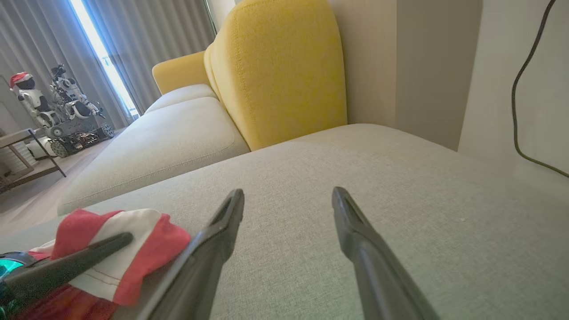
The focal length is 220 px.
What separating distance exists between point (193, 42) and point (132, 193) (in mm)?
3559

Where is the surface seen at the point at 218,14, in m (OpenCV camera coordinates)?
(-0.737, -1.824, 2.381)

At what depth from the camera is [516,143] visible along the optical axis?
18.36 inches

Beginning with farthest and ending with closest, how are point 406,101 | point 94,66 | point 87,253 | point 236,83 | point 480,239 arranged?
point 94,66 → point 236,83 → point 406,101 → point 480,239 → point 87,253

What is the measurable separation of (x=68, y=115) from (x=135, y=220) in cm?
364.8

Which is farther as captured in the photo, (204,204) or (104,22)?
(104,22)

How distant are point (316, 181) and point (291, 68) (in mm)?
365

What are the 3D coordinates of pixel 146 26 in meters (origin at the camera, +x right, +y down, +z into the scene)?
(-1.893, -2.070, 2.901)

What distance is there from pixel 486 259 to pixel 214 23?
11.671ft

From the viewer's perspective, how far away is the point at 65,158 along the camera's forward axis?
2457 millimetres

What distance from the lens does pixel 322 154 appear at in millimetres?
382

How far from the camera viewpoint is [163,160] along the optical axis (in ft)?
2.039

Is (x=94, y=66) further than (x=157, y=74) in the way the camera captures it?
Yes

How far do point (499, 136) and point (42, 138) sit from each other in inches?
163.92

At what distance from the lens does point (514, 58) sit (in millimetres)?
422

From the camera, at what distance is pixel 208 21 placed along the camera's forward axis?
10.196 ft

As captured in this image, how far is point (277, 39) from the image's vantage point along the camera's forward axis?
510 millimetres

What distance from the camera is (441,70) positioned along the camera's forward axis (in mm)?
490

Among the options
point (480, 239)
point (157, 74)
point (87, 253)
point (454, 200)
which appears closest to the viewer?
point (87, 253)

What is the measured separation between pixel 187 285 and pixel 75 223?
0.203 meters

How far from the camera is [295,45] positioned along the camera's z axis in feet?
1.727

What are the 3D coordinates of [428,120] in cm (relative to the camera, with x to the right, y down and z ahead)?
(36.4, -14.6, 54.4)

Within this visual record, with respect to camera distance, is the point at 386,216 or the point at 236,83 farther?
the point at 236,83
